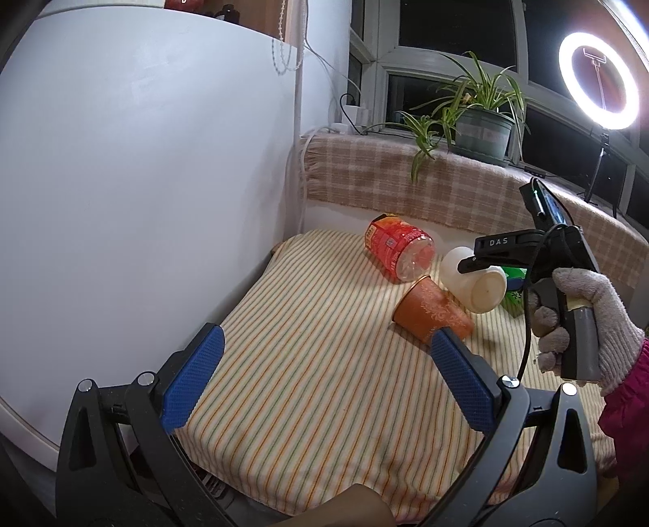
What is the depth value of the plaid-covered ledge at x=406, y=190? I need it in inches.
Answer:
Approximately 17.3 inches.
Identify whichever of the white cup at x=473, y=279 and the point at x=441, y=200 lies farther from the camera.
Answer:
the point at x=441, y=200
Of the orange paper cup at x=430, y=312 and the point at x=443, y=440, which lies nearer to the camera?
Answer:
It looks like the point at x=443, y=440 is nearer.
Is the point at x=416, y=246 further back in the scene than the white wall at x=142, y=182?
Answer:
Yes.
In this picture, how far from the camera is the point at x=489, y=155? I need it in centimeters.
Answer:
The depth is 42.2 centimeters.
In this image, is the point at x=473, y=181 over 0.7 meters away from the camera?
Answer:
No.
